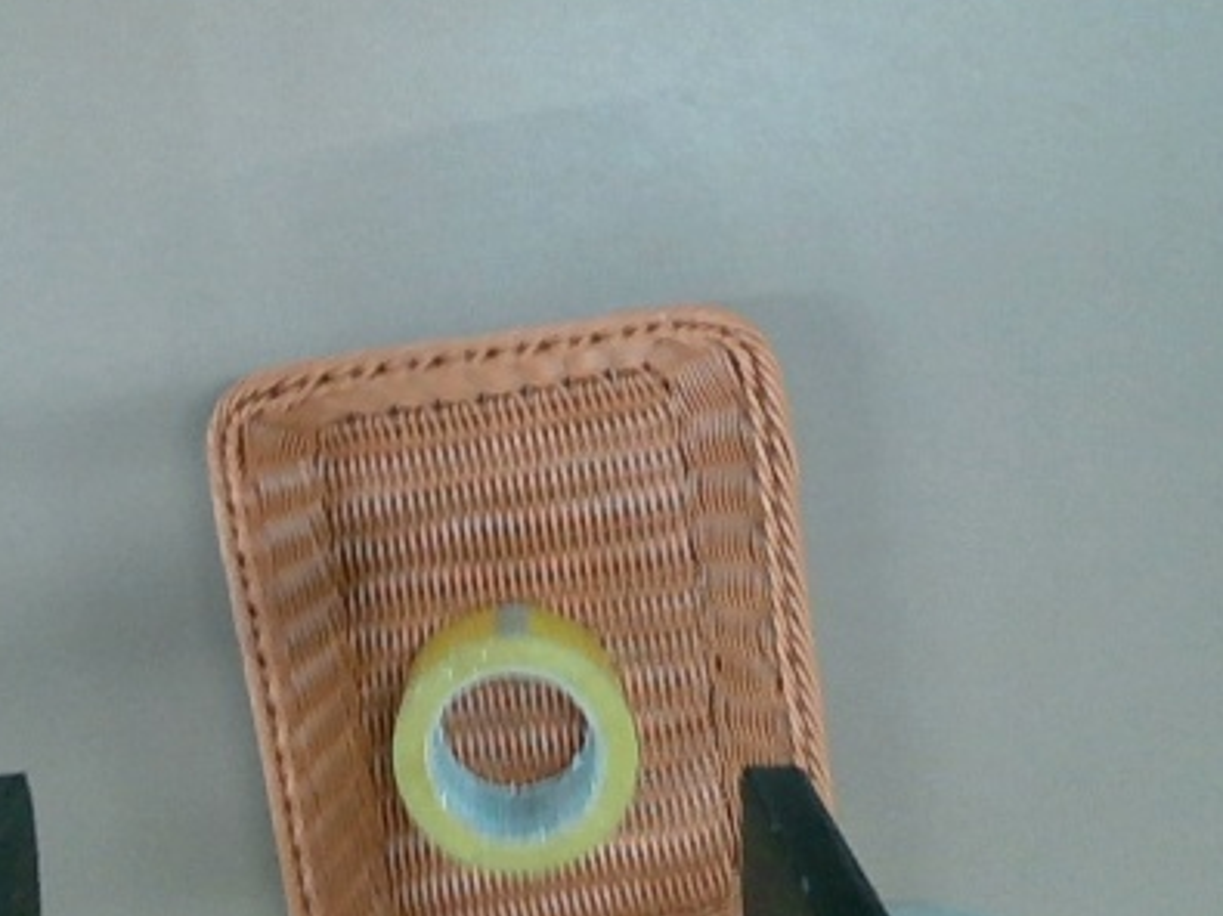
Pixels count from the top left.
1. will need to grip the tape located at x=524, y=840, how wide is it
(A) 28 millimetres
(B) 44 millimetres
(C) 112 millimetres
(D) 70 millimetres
C
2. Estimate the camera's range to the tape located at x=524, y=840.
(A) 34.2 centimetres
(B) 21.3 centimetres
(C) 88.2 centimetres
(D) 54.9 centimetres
D
